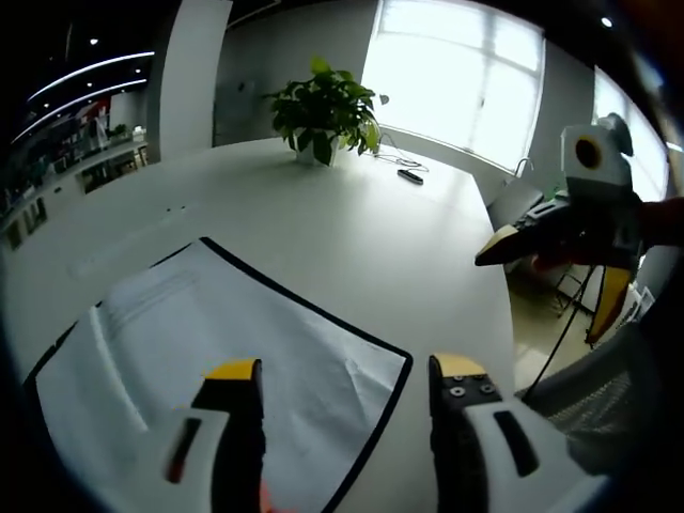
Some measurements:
farther of point column 421, row 348 and point column 298, row 121 = Point column 298, row 121.
point column 233, row 88 depth from viewpoint = 86.1 inches.
camera depth of point column 426, row 221 = 18.2 inches.
camera-to-point column 340, row 392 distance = 5.7 inches.
point column 428, row 329 z-depth = 8.9 inches.
viewer distance to point column 375, row 196 = 21.1 inches.
